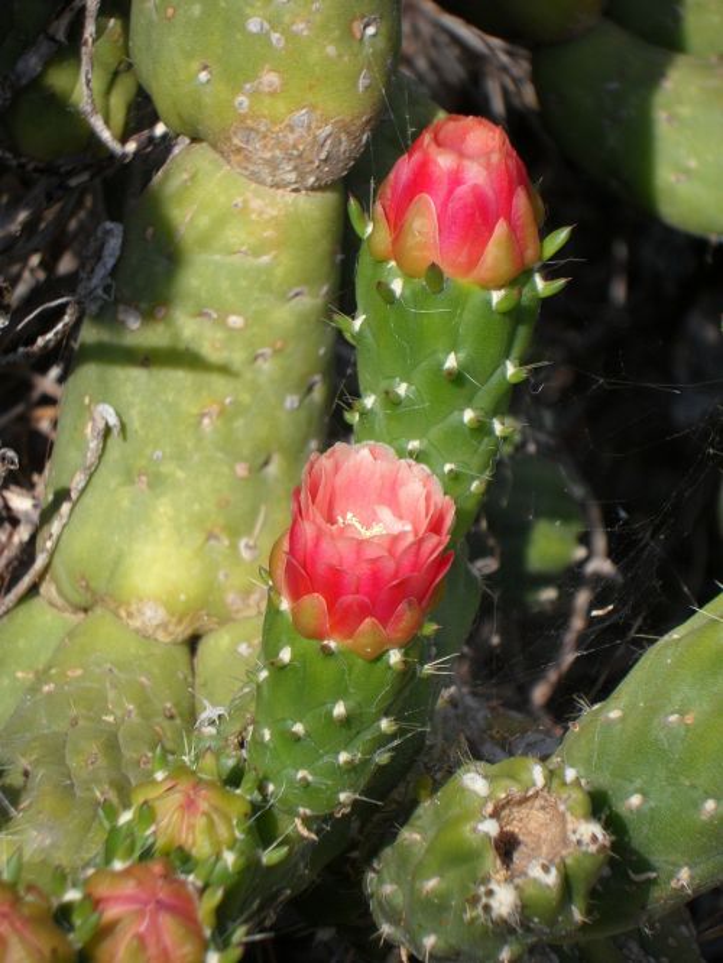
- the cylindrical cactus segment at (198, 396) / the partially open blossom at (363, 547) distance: 13.4 cm
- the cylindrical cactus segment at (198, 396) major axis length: 11.4 cm
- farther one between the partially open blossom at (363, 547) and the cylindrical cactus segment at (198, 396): the cylindrical cactus segment
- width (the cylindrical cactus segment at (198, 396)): 6.2 cm
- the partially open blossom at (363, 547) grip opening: 3.8 cm
